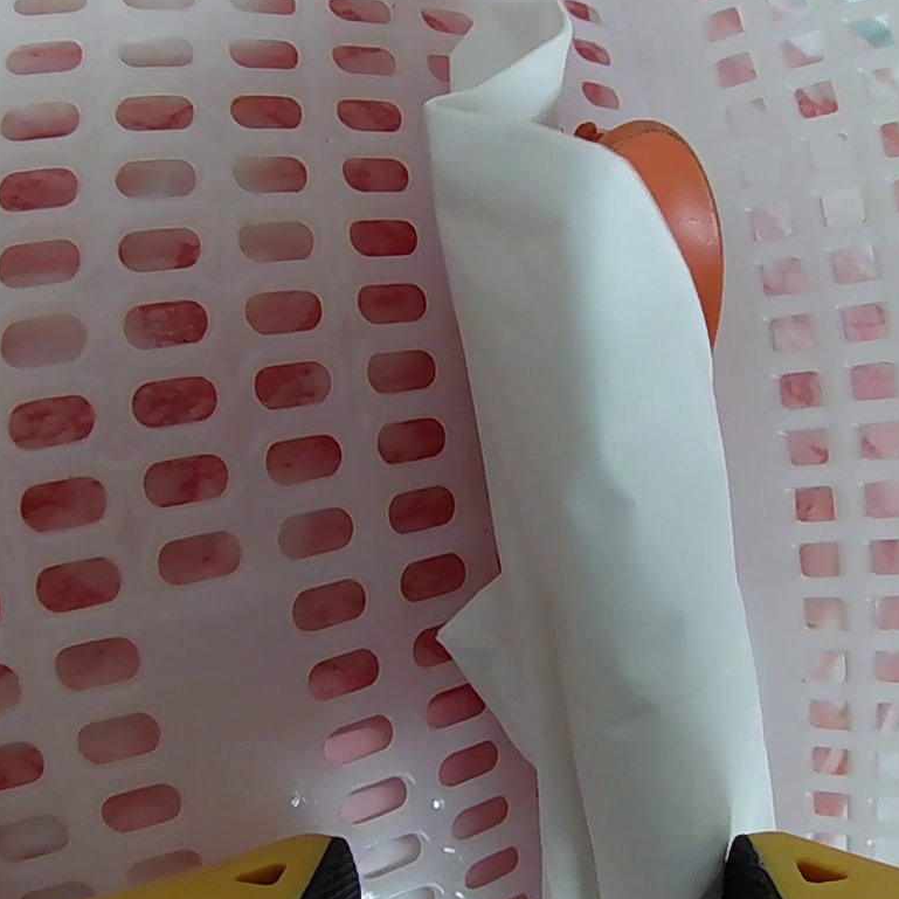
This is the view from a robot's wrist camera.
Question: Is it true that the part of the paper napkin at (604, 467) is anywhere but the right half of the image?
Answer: no

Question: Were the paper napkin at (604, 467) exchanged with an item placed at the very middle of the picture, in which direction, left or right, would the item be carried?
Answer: right

